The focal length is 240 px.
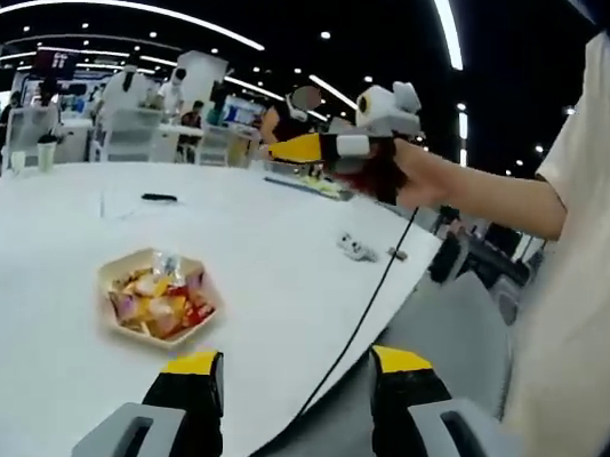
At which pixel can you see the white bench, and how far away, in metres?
[287, 290], 0.483 metres

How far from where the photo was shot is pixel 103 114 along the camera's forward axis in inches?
56.87

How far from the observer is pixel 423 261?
1000mm

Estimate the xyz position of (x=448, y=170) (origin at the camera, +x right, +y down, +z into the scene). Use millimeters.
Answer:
(168, -68, 243)

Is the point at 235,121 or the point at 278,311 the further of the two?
the point at 235,121

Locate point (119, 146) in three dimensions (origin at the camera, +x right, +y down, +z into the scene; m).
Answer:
(-1.413, -0.654, 1.387)

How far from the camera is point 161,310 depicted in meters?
0.28

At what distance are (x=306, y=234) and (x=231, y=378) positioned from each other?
57.9cm

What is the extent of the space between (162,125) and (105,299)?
11.521 feet

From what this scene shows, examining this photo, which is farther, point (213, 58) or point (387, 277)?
point (213, 58)

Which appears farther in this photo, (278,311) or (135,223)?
(135,223)

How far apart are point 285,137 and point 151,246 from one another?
151.1 cm

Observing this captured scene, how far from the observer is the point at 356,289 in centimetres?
58.3

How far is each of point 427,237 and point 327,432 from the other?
158.4 cm

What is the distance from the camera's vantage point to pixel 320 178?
2042 millimetres

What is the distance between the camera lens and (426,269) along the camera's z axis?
921 millimetres

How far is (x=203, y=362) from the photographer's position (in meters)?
0.08

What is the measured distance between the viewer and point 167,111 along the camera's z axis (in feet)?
10.62
